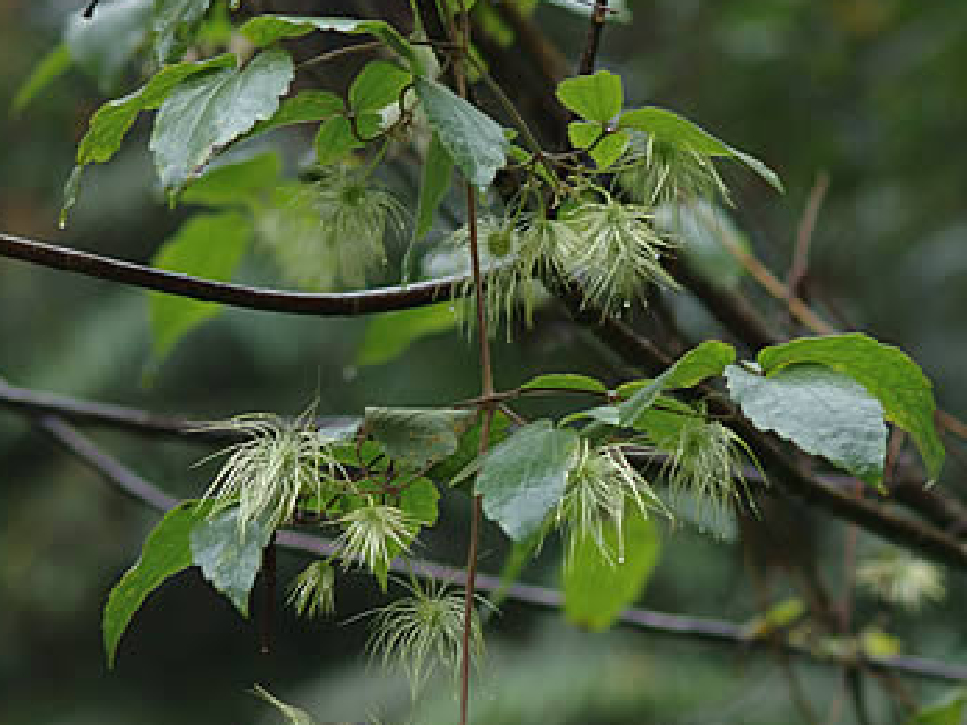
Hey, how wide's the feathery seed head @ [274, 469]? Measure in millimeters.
Around 41 millimeters.
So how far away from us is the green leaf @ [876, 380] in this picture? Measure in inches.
Around 28.2 inches.
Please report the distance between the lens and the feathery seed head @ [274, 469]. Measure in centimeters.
Around 68.9 centimeters.
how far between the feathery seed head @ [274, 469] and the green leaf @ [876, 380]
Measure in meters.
Around 0.191 meters.
